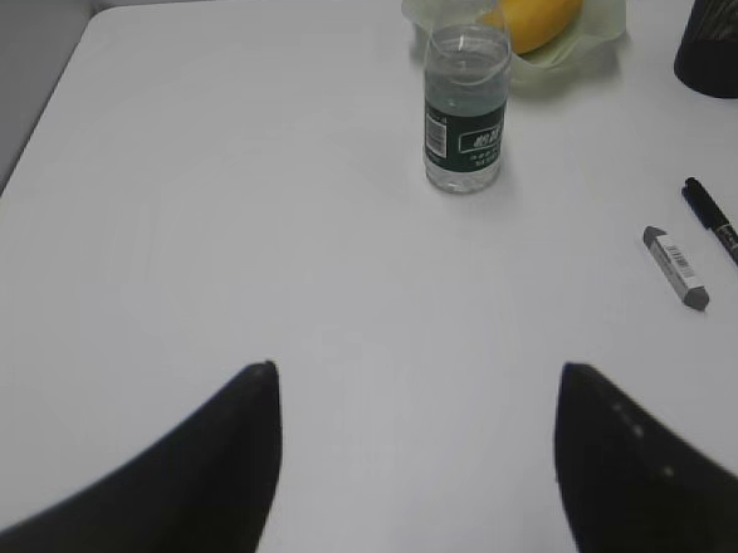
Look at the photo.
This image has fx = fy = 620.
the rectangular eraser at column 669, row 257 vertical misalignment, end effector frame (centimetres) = 8.1 down
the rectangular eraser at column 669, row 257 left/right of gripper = right
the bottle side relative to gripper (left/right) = right
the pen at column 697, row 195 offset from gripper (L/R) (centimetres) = 21.0 right
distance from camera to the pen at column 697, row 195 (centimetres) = 45.4
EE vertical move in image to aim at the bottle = up
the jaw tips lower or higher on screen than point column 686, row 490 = higher
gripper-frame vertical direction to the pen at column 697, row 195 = down
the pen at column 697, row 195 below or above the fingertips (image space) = above
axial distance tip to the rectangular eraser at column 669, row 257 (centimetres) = 28.2
